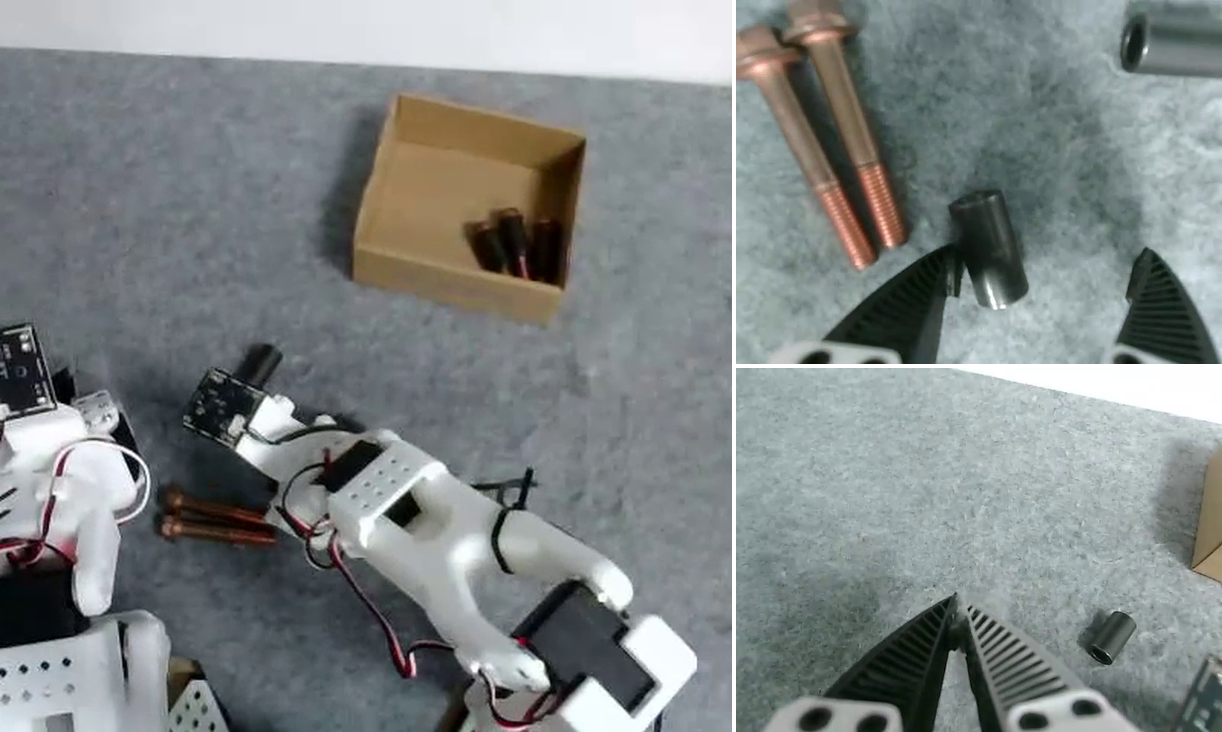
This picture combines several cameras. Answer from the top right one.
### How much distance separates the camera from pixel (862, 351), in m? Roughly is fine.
0.07 metres

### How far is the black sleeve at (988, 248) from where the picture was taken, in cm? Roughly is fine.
11 centimetres

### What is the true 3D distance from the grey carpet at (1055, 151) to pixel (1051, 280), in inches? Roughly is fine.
2 inches

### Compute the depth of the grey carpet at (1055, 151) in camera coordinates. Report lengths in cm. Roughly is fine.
12 centimetres

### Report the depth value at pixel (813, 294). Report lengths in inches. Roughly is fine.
5 inches

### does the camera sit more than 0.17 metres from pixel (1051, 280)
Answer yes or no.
No

